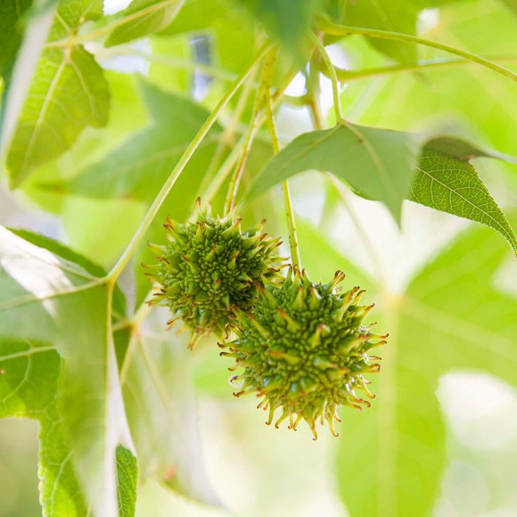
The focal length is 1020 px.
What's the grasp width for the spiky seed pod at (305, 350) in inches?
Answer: 1.3
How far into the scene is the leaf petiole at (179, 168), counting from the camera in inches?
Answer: 8.7
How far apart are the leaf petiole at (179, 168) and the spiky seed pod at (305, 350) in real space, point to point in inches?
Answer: 1.9
